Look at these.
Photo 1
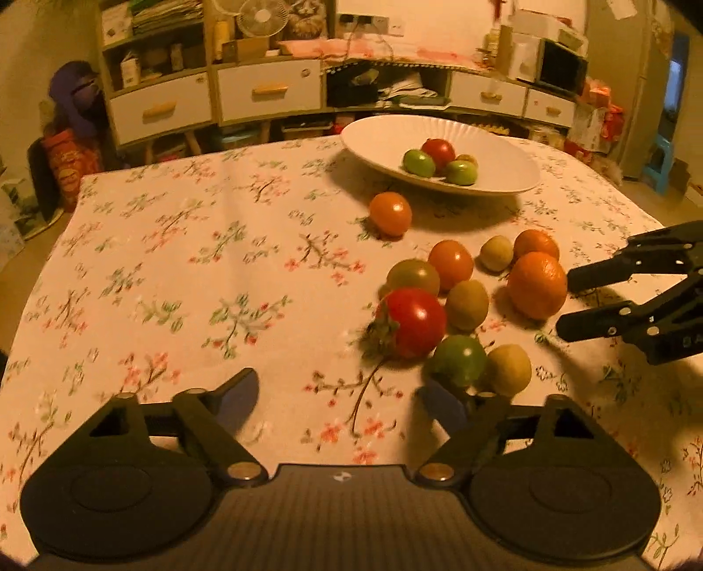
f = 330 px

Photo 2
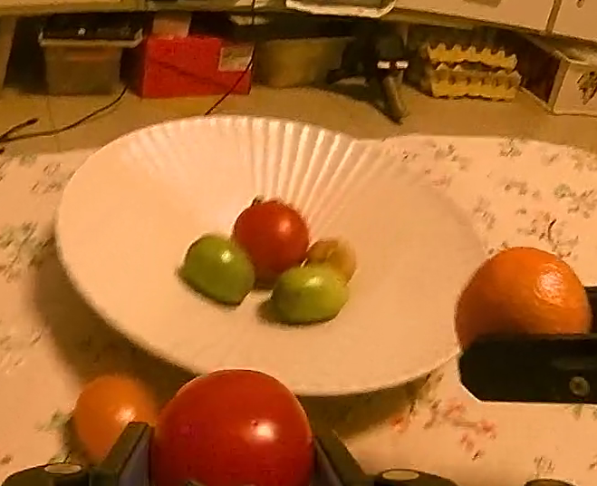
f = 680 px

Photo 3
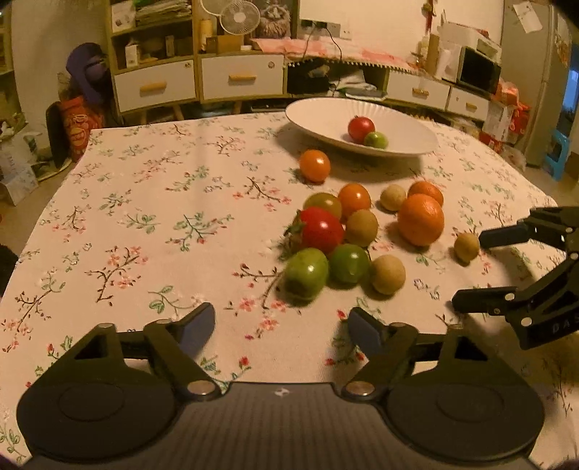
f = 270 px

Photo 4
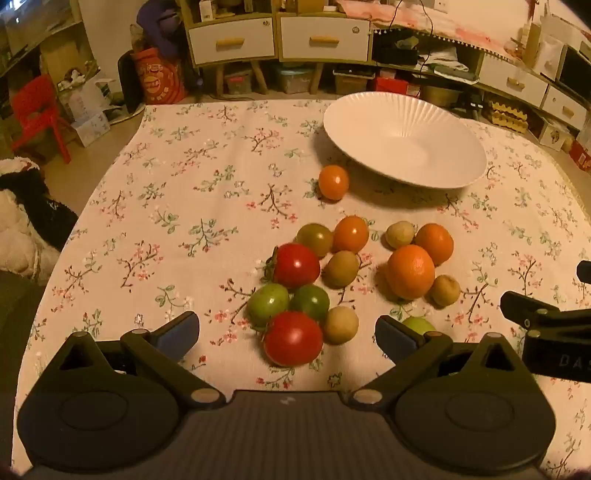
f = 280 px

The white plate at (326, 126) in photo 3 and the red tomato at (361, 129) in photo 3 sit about 55mm from each other.
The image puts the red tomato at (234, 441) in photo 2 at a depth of 129mm.
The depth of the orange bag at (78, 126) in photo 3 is 920mm.
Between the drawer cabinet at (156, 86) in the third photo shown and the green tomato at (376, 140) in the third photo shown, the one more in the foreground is the green tomato.
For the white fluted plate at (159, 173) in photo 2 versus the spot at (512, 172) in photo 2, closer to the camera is the white fluted plate at (159, 173) in photo 2.
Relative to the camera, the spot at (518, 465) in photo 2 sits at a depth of 279mm.
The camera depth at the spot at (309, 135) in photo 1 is 1138mm.
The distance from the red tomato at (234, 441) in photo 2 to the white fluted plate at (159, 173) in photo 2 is 251mm.
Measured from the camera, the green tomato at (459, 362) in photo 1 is 147mm away.
